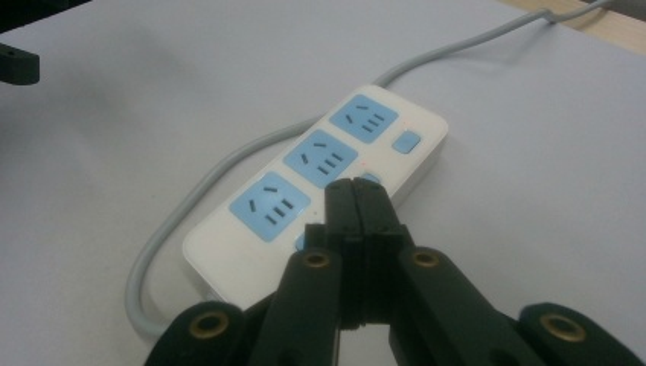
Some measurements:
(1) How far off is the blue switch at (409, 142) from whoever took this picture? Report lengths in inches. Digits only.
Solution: 8.0
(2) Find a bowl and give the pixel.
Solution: Bowl not found
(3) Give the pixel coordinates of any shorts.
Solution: Shorts not found
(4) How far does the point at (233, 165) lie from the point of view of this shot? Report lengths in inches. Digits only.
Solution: 9.3
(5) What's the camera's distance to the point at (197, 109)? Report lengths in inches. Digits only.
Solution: 10.7
